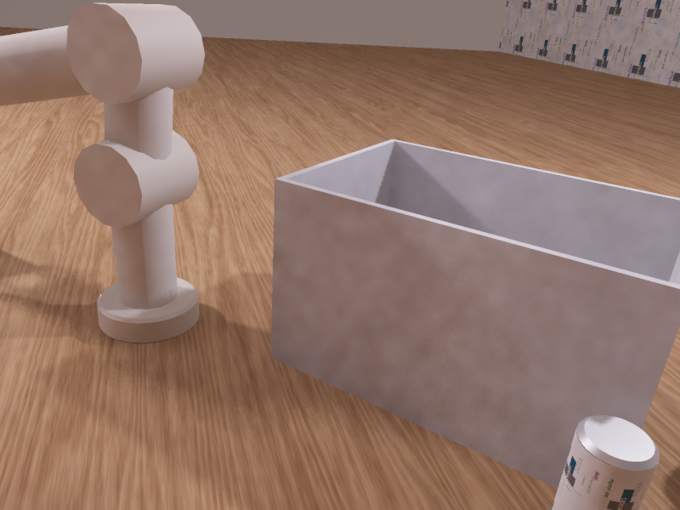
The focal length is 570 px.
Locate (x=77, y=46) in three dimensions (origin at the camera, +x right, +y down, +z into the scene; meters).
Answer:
(-0.258, -0.205, 0.561)

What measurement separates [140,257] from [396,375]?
322mm

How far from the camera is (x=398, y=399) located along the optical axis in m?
0.591

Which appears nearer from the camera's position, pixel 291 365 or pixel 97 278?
pixel 291 365

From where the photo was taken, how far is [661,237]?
63.9 cm

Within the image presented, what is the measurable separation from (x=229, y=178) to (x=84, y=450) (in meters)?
0.851

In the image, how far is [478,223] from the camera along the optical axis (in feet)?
2.465

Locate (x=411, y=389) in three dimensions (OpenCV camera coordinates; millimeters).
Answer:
(73, 136, 577)

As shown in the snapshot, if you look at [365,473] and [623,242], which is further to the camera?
[623,242]

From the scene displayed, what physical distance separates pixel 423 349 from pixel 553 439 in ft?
0.454

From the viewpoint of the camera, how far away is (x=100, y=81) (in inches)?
22.25

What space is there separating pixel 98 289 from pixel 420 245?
1.635 feet

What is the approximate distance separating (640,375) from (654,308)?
0.059 meters

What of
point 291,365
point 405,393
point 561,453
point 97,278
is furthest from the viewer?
point 97,278

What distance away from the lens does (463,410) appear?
0.550 m

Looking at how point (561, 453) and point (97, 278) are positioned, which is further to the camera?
point (97, 278)

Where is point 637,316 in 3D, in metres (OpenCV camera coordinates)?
(0.227, 0.047, 0.435)

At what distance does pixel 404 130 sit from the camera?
190.4cm

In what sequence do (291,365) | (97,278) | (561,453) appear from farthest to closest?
(97,278) → (291,365) → (561,453)

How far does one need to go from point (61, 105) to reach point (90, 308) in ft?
4.585

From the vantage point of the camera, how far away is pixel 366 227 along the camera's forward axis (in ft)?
1.783

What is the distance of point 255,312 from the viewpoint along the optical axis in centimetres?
76.8

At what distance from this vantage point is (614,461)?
0.372m
